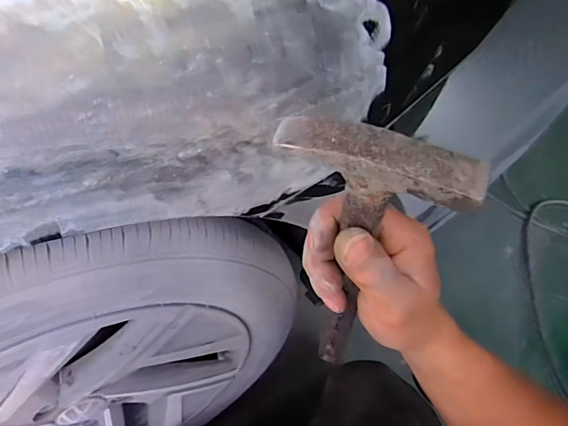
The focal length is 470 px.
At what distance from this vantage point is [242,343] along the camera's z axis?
2.132ft

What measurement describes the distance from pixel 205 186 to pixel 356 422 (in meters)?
0.580

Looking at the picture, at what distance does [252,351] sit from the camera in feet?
2.231

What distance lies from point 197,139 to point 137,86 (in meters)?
0.053

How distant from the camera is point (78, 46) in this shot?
0.225 m

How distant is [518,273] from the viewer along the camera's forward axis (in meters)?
1.164

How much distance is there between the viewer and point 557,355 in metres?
1.031

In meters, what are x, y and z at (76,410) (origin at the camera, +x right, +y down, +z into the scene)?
(-0.261, 0.249, 0.568)

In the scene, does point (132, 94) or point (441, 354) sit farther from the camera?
point (441, 354)

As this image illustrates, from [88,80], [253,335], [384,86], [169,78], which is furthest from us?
[253,335]

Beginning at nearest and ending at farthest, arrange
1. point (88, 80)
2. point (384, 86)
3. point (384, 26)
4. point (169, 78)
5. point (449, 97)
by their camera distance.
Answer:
1. point (88, 80)
2. point (169, 78)
3. point (384, 26)
4. point (384, 86)
5. point (449, 97)

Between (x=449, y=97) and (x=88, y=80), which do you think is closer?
(x=88, y=80)

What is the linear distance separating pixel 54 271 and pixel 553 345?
1.034m

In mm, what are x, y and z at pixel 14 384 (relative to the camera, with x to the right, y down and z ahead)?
(-257, 164, 425)

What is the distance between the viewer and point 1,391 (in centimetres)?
42.4

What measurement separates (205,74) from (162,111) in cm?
3.3

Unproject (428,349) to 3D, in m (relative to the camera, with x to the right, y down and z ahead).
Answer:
(0.094, 0.089, 0.315)

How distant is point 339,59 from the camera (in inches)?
13.02

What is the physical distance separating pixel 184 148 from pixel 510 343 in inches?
40.27

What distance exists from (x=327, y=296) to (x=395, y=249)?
0.203ft

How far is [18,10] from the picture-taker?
204 mm

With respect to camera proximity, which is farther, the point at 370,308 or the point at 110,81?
the point at 370,308

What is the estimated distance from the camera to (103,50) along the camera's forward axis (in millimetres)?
233
